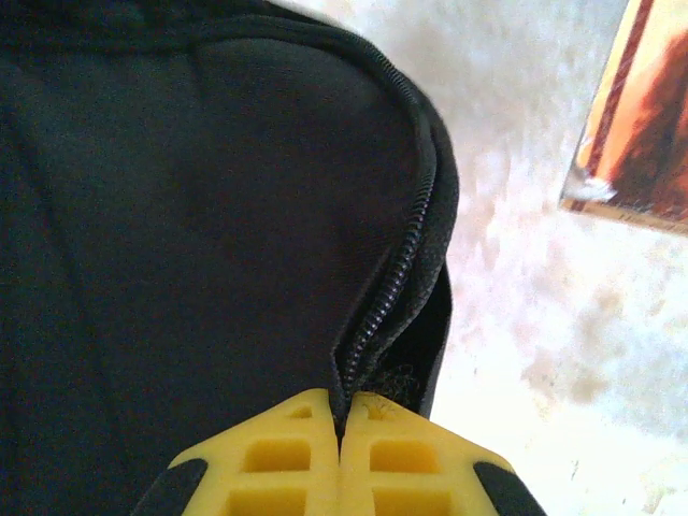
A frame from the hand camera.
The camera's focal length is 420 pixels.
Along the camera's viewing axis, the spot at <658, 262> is 0.34 m out.
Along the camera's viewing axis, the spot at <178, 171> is 0.24 m out.
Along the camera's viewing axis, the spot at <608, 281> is 0.32 m out.
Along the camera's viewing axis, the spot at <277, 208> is 0.24 m out.
